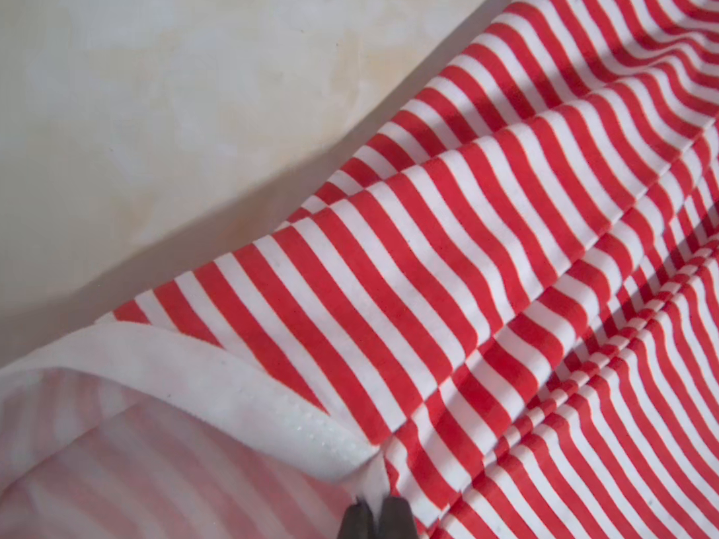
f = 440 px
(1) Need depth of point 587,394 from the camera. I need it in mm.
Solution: 137 millimeters
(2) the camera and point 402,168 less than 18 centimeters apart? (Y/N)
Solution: Y
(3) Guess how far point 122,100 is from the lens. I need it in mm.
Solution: 108 millimeters
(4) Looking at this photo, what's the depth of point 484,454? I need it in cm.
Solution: 12.0 centimeters
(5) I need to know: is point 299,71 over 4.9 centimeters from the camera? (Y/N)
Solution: Y
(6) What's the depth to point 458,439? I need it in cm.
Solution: 12.0 centimeters
